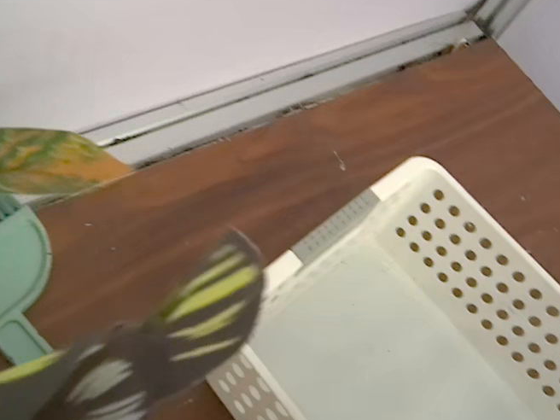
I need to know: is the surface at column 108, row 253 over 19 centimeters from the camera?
yes
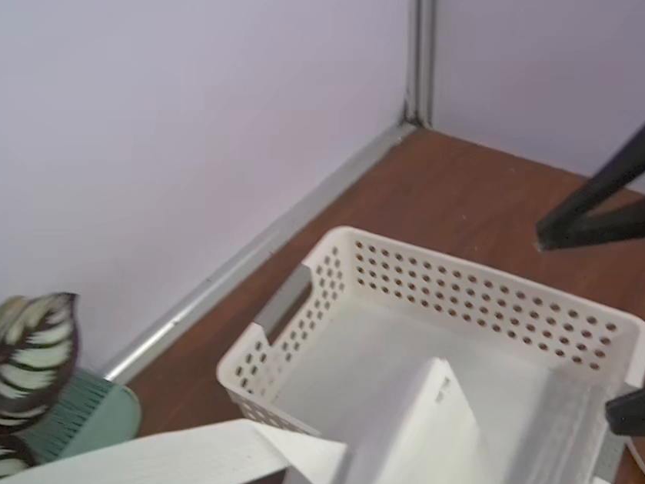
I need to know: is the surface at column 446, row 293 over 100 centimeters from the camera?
no
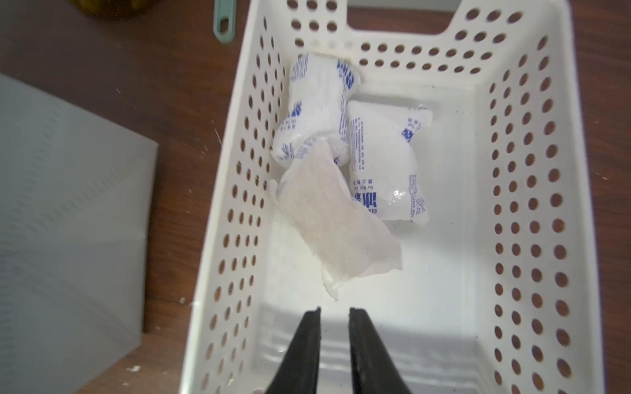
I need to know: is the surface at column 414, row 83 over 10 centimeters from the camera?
yes
